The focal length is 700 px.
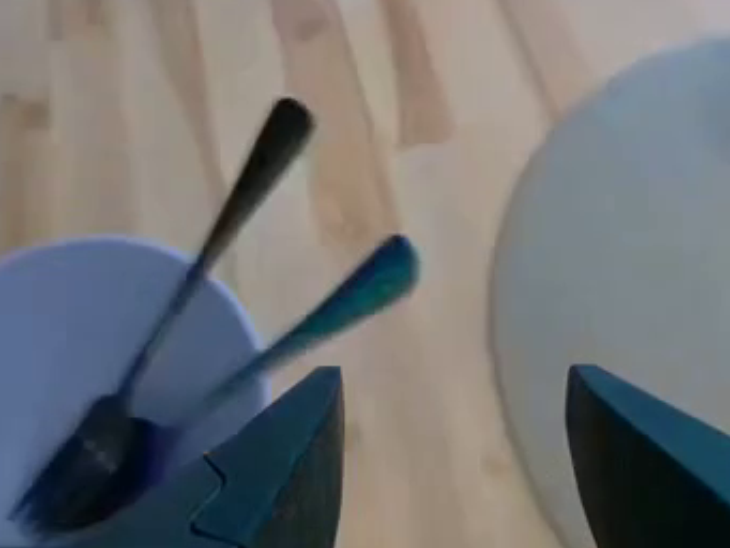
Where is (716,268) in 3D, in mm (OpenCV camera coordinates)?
(176, -3, 337)

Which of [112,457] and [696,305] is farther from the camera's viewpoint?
[696,305]

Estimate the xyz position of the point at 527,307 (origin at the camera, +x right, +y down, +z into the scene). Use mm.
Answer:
(80, 16, 336)

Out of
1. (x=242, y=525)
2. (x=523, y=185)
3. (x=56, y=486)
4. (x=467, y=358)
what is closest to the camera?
(x=242, y=525)

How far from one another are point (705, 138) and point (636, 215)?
6.6 cm

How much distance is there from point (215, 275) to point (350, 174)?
3.50 inches

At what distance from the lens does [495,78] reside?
39.9cm

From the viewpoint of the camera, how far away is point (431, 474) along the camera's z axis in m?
0.304

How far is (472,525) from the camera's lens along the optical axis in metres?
0.294

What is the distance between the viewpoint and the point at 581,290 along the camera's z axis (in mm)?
338

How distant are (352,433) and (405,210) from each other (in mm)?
119

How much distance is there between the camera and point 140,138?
0.396 m

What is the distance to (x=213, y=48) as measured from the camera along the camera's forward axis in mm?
422

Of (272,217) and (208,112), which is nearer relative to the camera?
(272,217)

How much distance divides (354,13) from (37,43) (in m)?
0.193

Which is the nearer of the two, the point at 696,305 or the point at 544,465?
the point at 544,465

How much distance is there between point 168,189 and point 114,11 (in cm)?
14.1

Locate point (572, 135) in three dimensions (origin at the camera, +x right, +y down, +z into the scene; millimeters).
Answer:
(115, -76, 378)

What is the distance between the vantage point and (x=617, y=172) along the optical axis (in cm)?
36.5

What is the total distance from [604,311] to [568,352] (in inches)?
1.12

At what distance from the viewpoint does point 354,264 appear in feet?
1.157

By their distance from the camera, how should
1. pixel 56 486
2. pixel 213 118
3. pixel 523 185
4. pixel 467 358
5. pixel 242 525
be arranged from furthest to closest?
1. pixel 213 118
2. pixel 523 185
3. pixel 467 358
4. pixel 56 486
5. pixel 242 525

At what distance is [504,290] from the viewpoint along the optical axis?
341mm
